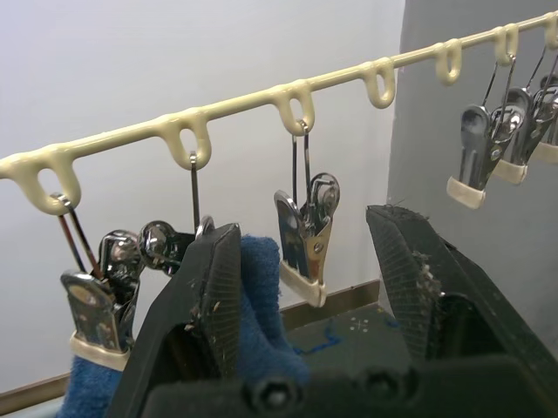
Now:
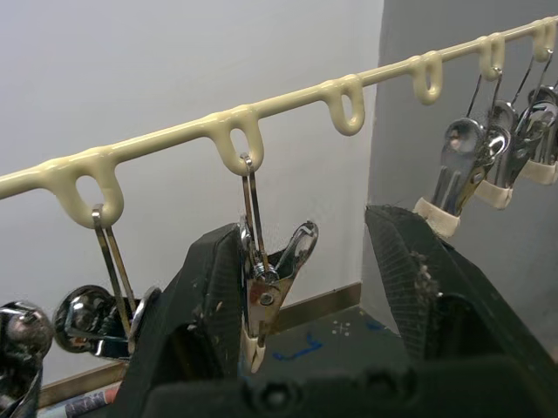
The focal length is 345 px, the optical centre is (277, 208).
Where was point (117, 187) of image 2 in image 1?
moved
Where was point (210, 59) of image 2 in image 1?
[234, 59]
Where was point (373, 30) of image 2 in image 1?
[393, 28]
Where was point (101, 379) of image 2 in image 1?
hidden
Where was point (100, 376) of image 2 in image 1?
hidden
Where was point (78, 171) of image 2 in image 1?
moved
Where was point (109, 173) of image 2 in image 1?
moved
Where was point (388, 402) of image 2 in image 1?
on the gripper
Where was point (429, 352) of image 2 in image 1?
on the gripper
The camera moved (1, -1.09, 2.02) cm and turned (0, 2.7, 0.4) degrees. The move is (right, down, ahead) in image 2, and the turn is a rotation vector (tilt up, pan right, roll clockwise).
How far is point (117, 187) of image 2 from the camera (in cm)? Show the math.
In image 1: it moved, so can't triangulate
Estimated depth ≈ 10.1 cm
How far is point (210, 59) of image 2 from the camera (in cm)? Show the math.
In image 1: (234, 59)
Lens distortion: small
Without the rotation = (234, 59) rotated by (0, -2.7, -0.4) degrees = (216, 58)
Disparity in x = 216 - 210 = 6 px, too small to triangulate
Estimated depth ≈ 72.4 cm
